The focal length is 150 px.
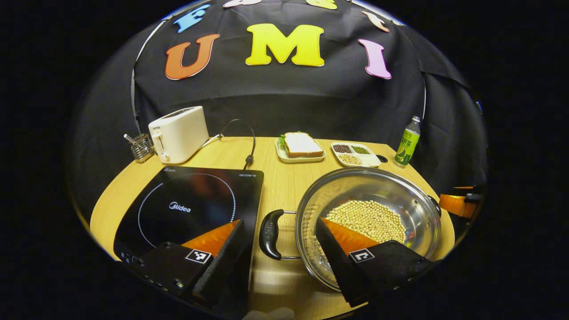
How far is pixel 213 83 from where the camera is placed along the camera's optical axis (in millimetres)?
477

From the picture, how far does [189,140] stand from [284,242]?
41.3cm

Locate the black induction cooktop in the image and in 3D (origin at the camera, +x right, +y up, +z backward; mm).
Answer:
(191, 200), at (-151, -70, -190)

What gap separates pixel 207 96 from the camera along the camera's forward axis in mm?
503

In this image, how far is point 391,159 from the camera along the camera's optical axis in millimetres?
410

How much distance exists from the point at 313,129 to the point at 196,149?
1.602ft

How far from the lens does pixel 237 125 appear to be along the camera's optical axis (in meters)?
0.589

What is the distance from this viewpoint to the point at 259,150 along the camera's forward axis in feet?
1.463

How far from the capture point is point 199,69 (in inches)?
16.57

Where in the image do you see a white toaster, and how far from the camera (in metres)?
(178, 134), 0.313 metres

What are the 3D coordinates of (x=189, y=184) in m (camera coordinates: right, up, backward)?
(-0.177, -0.047, -0.223)

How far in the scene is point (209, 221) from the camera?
0.532 ft

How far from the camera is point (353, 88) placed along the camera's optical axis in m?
0.507

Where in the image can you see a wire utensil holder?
(141, 147)

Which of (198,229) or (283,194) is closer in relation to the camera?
(198,229)

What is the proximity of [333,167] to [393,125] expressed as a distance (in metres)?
0.570

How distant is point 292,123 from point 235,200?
0.486 metres

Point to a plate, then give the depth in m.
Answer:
[301,159], 0.372 m

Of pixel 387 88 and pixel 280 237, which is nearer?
pixel 280 237

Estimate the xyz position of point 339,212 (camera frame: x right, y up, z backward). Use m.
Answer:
(0.094, -0.095, -0.212)

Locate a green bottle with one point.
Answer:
(408, 144)

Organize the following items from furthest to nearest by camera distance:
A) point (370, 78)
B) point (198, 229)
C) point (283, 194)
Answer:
point (370, 78) → point (283, 194) → point (198, 229)

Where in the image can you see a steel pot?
(413,202)
